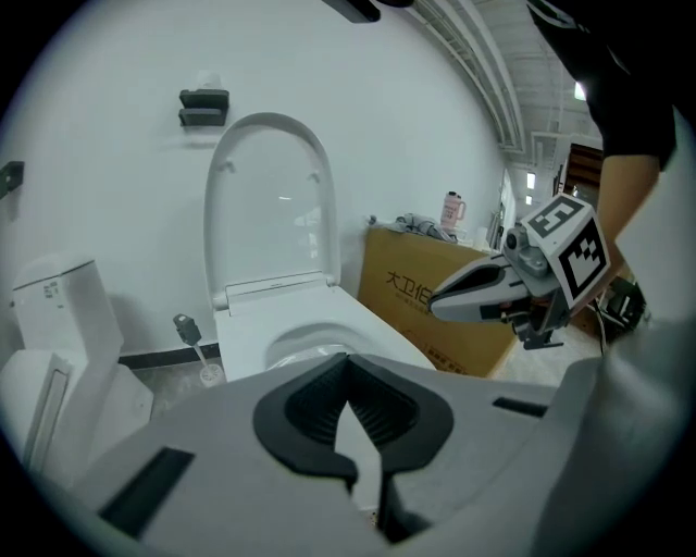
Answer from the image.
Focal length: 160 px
In this image, is the lid at x=266, y=208 over 27 cm away from the camera? Answer yes or no. Yes
In this image, is the spot at x=498, y=291 over 22 cm away from the camera? Answer yes or no. No
In this image, is the spot at x=489, y=200 over 90 cm away from the camera? Answer yes or no. Yes
In this image, is the spot at x=295, y=213 over 30 cm away from the camera? Answer yes or no. Yes
